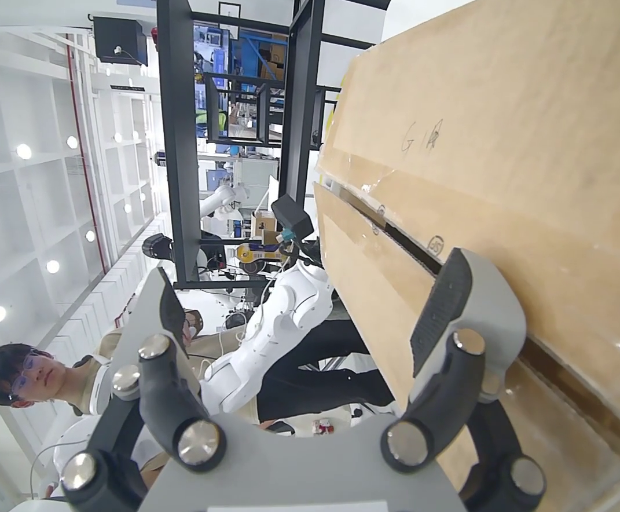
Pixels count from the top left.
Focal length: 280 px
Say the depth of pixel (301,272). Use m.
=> 0.464 m
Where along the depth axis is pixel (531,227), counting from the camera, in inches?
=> 3.3 in
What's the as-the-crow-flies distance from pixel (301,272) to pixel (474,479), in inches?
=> 15.7 in
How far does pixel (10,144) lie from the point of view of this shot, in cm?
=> 302.2 cm
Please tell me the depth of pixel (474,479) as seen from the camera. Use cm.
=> 7.1 cm
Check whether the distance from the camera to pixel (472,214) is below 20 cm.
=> yes
